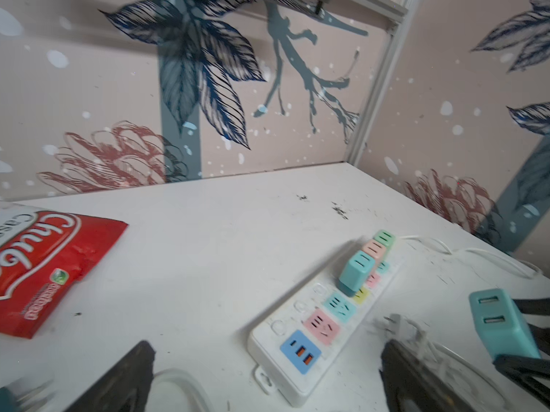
A gripper starting at the camera moves straight at a fixed speed. Which of the teal plug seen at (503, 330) or the power strip takes more time to reach?
=> the power strip
If we cropped this photo down to only its right half, would the teal plug still be in it?
=> yes
Hit the teal plug sideways toward the farthest side edge of the frame. Which way is that, left or right?
=> left
To make 'the power strip is ___ the camera than the teal plug' true, which would you put in the blank, farther from or closer to?
=> farther from
